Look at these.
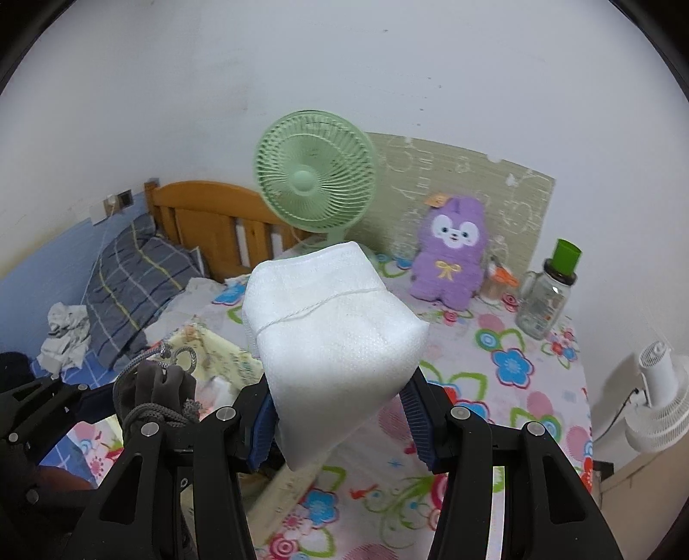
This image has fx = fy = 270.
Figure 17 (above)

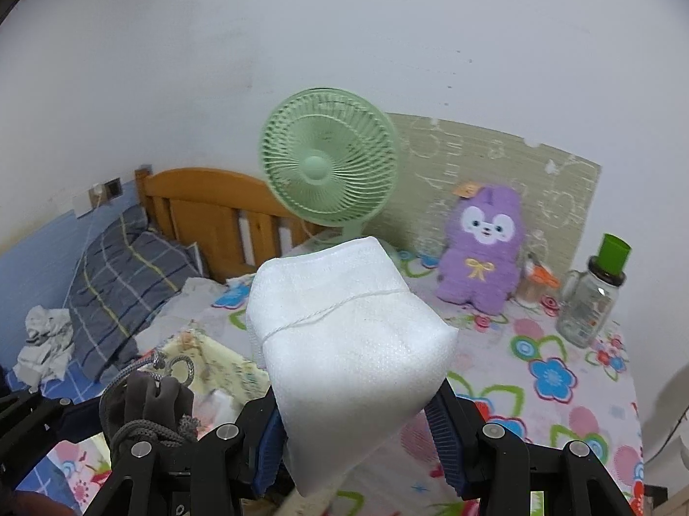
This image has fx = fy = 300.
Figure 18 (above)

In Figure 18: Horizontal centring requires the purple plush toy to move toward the left.
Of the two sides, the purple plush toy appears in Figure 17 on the right.
